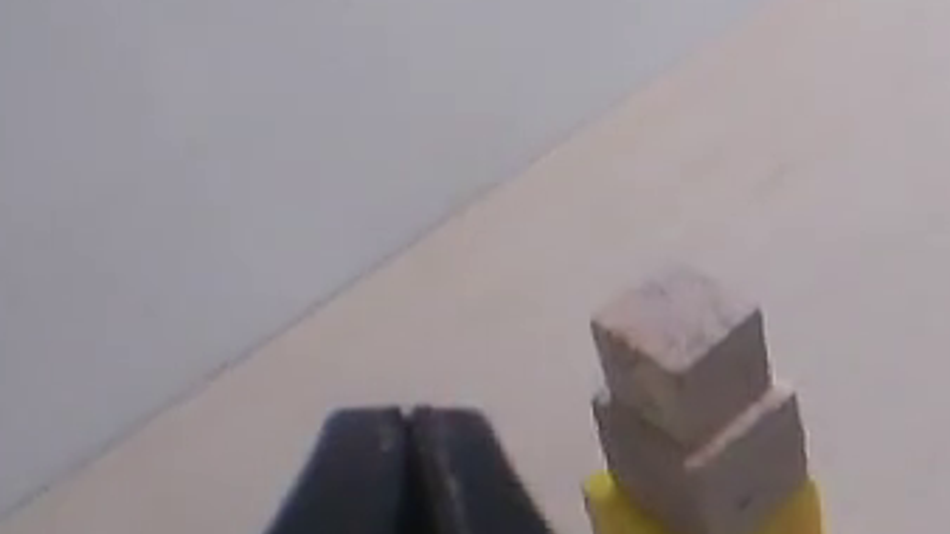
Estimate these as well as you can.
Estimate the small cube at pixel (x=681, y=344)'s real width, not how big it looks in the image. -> 2.2 inches
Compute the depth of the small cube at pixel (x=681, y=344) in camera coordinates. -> 17.1 inches
